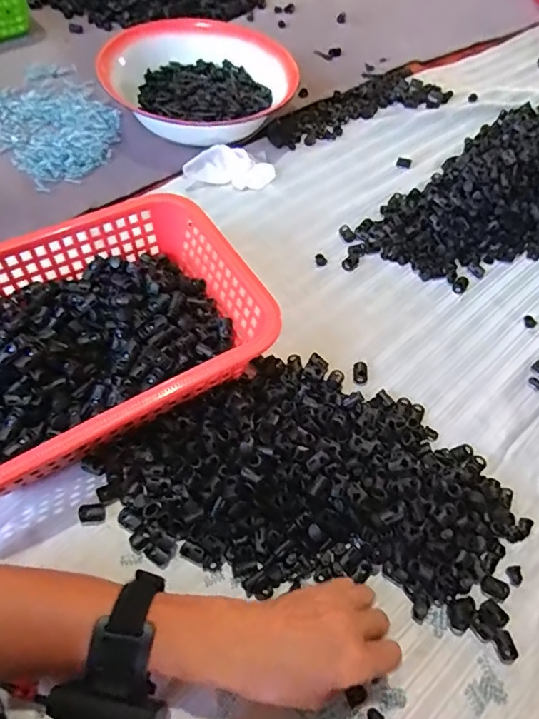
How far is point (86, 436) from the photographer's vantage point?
1.175 feet

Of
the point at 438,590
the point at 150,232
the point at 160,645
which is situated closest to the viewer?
the point at 160,645

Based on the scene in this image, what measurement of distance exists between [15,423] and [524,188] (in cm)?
61.6

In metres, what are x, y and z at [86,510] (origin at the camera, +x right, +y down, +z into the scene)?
(-0.149, 0.122, 0.409)

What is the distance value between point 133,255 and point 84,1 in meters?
0.561

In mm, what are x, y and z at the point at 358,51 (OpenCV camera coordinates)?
(148, -509, 841)

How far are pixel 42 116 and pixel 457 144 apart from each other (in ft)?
1.832

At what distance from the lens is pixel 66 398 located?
0.412 meters

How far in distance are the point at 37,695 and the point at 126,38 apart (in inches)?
28.79

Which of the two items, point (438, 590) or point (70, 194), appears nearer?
point (438, 590)

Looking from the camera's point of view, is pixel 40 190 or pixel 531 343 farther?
pixel 40 190

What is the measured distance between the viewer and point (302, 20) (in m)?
0.877

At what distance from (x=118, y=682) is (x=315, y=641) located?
0.125m

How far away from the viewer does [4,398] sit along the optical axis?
40.2 centimetres

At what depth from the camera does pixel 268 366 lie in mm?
484

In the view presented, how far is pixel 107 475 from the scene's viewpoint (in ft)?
1.398

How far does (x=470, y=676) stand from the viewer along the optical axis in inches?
14.50

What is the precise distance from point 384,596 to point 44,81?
29.85 inches

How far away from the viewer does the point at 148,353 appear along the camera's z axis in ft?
1.415

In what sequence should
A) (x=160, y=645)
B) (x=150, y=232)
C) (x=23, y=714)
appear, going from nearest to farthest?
(x=160, y=645) < (x=23, y=714) < (x=150, y=232)

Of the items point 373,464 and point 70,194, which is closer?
point 373,464

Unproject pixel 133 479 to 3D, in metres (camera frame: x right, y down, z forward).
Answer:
(-0.113, 0.100, 0.421)

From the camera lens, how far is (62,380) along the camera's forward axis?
0.420 m
